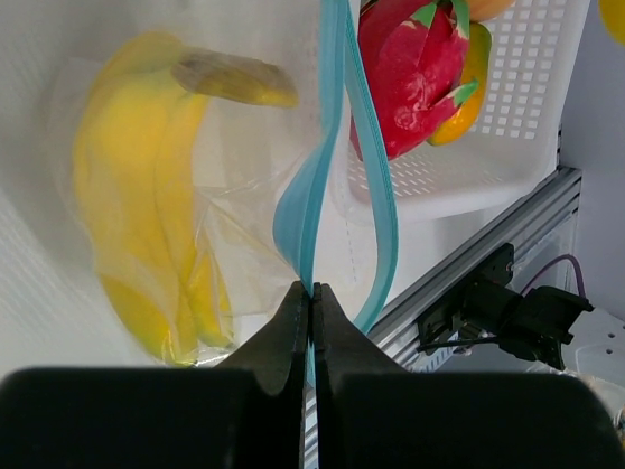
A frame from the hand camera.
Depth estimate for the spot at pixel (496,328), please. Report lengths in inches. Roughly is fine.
21 in

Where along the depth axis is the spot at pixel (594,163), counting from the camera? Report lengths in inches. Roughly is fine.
27 in

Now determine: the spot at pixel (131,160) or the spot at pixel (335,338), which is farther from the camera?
The spot at pixel (131,160)

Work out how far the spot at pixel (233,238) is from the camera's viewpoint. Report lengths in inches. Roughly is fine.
12 in

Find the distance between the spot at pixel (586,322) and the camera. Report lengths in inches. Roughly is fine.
18 in

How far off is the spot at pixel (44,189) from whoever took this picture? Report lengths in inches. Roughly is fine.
10 in

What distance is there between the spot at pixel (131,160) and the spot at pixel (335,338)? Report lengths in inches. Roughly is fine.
7 in

